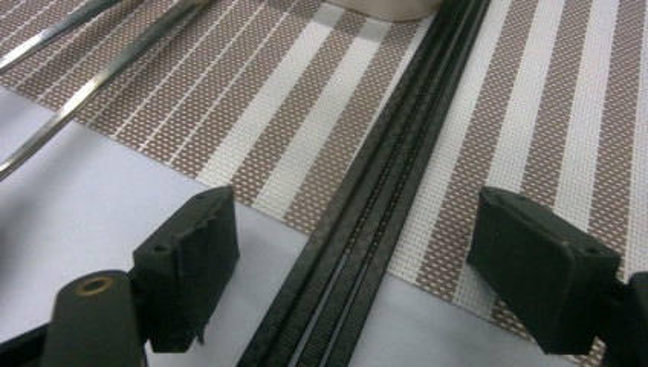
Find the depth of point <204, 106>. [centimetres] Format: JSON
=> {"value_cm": 12.8}
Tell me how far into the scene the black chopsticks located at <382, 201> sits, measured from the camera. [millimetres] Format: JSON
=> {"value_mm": 107}
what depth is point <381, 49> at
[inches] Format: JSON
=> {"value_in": 5.6}
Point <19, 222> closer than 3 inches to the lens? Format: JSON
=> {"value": false}
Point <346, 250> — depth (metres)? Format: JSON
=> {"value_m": 0.101}
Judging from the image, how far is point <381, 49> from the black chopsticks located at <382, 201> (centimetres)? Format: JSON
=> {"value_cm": 7.2}
